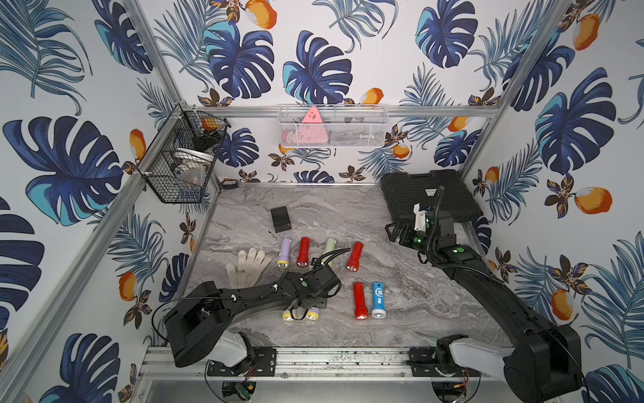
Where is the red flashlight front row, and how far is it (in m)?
(362, 311), 0.836 m
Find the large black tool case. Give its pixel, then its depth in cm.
(457, 199), 111.3 cm
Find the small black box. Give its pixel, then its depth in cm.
(280, 216), 107.2 cm
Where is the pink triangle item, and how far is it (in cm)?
(311, 130), 92.1 cm
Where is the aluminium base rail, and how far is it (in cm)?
(291, 363), 77.3 cm
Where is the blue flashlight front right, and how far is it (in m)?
(378, 311), 0.823 m
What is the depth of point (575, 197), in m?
0.667
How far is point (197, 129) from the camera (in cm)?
101.8
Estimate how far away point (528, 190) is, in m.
0.827
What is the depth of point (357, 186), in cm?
128.4
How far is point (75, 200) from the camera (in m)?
0.551
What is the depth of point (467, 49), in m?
0.808
